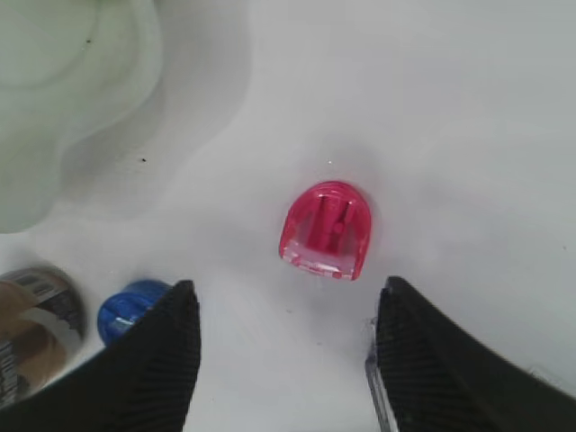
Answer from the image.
1. In this image, is the red pencil sharpener narrower than 60mm? (yes/no)
Yes.
2. depth of the red pencil sharpener
Around 185mm.
